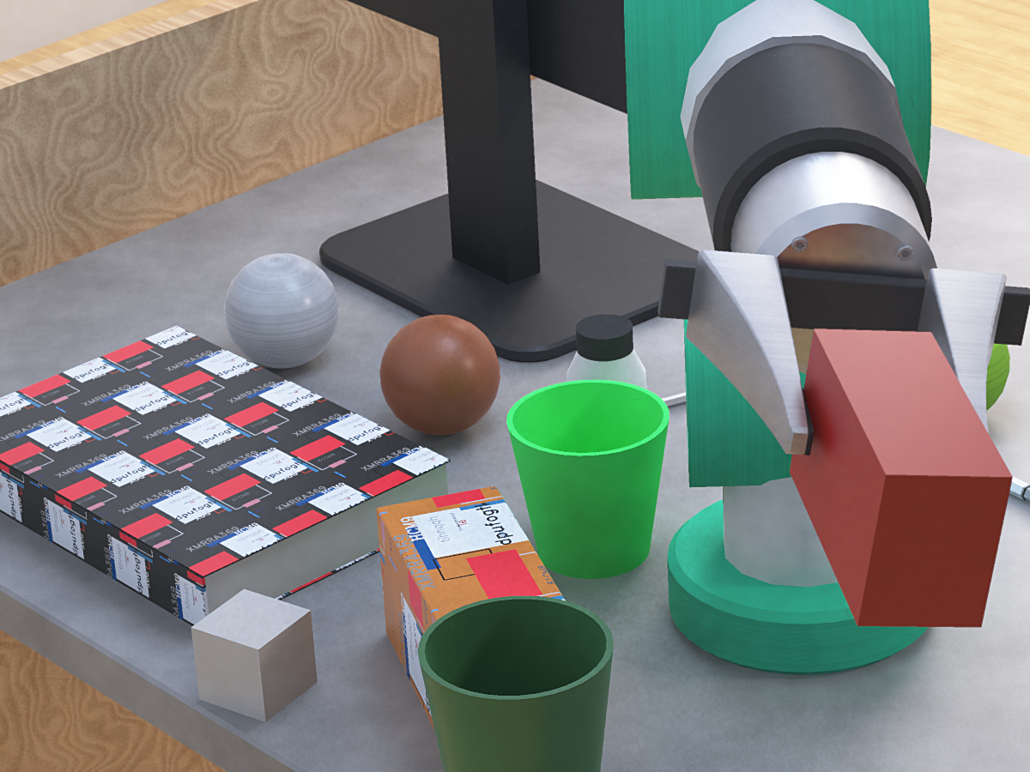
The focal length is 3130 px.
Q1. The ball at (281, 310) and the monitor at (493, 186): distance? In metres, please. Answer in a sentence.
A1. The Euclidean distance from the ball at (281, 310) to the monitor at (493, 186) measures 0.16 m.

Q2. If you measured from the camera, would the spot at (671, 280) or the monitor at (493, 186) be closer? Answer in a sentence.
A2. Between the monitor at (493, 186) and the spot at (671, 280), the nearer to the camera turns out to be the spot at (671, 280).

Q3. Of the spot at (234, 648) and the ball at (281, 310), which sits deeper in the scene? Answer in a sentence.
A3. Of the spot at (234, 648) and the ball at (281, 310), the one farther from the camera is the ball at (281, 310).

Q4. What distance separates the cube at (254, 654) from the cup at (590, 491)? In metres, please. Answer in a sentence.
A4. Going straight from the cube at (254, 654) to the cup at (590, 491) covers 0.20 m.

Q5. What's the depth to the spot at (491, 177)? In metres, please. Answer in a sentence.
A5. From the viewpoint of this photo, the spot at (491, 177) is 1.87 m away.

